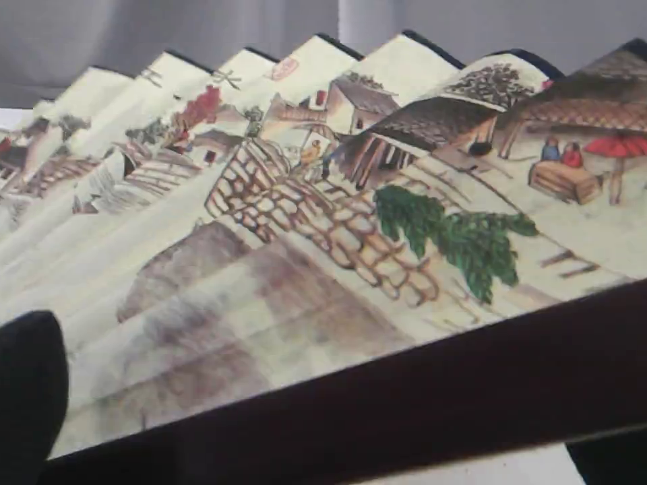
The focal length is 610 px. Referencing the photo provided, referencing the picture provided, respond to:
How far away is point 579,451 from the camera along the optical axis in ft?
0.366

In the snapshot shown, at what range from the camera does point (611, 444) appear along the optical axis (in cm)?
10.4

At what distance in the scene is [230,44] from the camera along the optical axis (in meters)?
1.122

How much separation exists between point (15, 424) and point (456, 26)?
955mm

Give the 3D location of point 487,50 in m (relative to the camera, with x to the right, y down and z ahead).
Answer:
(0.257, -0.300, 0.944)

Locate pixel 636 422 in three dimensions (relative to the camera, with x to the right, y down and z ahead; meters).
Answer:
(0.047, 0.027, 0.094)

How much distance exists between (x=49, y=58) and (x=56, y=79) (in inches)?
1.83

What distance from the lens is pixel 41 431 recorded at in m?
0.110

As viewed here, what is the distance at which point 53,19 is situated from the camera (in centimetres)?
128.6

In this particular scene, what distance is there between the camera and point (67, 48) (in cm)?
130.9

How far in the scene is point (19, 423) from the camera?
0.334ft

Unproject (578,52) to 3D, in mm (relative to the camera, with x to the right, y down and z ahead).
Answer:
(375, -281, 894)

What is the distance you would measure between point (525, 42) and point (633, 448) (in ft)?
3.020

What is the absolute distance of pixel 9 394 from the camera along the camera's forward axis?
9.8cm

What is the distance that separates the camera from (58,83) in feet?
4.499

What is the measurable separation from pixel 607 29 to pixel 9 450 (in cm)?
95.2
